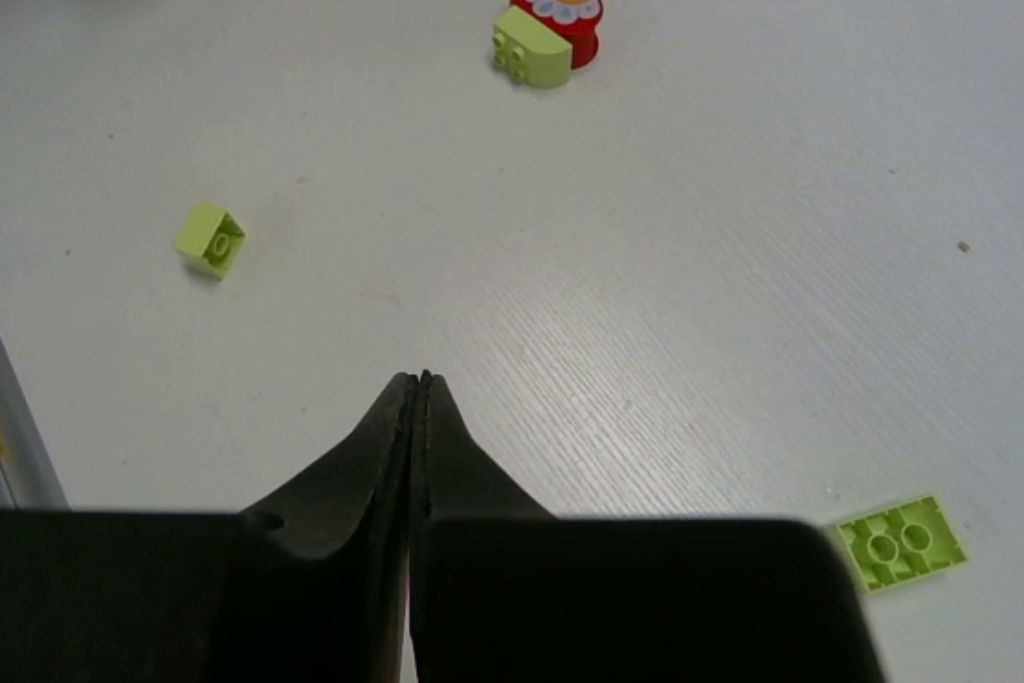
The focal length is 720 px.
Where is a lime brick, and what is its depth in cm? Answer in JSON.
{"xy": [210, 239], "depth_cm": 40.1}
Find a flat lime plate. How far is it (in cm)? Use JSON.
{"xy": [901, 540], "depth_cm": 31.8}
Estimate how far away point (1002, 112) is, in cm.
41.1
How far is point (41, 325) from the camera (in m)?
0.428
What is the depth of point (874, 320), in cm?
37.7
